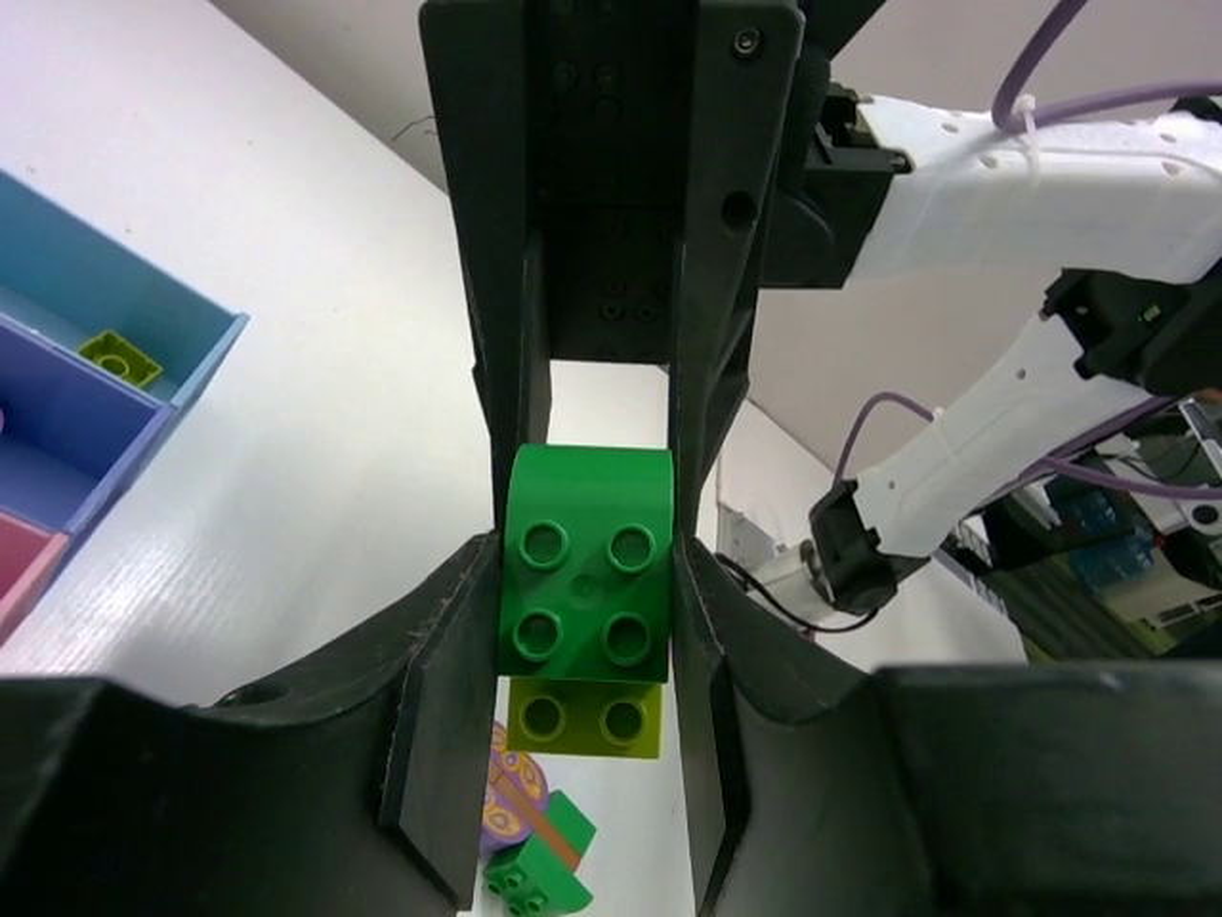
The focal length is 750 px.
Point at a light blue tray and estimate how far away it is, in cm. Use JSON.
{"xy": [191, 316], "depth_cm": 38.1}
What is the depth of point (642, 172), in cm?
18.5
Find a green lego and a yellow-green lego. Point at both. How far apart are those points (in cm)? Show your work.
Green lego: at (585, 560), depth ≈ 13.9 cm
Yellow-green lego: at (585, 719), depth ≈ 14.4 cm
Gap in the image plane ≈ 3.1 cm
Depth gap = 14.4 − 13.9 = 0.5 cm
Distance = √(gap in the image plane² + depth gap²) = √(3.1² + 0.5²) = 3.1 cm
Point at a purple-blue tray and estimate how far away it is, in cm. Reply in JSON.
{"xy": [58, 430], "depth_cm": 33.9}
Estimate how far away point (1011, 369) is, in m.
0.450
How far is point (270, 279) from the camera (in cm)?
50.4
